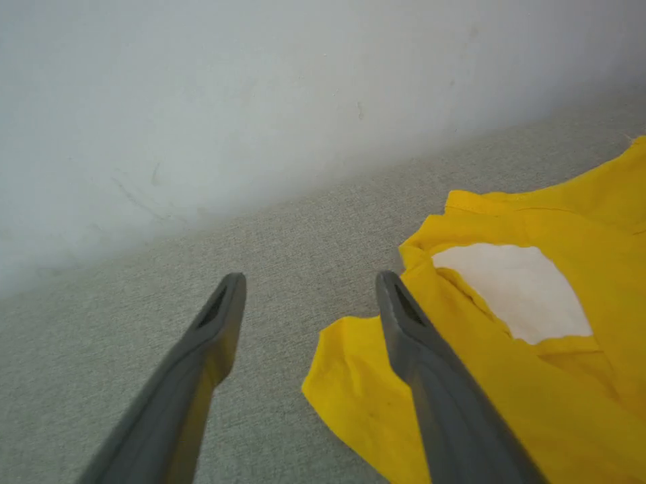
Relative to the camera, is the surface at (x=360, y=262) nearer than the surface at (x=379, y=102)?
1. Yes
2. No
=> 1
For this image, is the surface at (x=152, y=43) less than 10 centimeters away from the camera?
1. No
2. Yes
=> 1
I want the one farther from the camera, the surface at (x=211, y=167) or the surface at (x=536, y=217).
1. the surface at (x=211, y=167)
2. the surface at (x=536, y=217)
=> 1
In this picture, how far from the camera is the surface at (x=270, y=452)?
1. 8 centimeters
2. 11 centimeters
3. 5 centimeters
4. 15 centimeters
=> 4
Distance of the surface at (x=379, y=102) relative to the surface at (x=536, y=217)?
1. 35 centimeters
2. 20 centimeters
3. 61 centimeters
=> 2
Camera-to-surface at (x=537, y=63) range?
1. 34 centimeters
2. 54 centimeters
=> 1
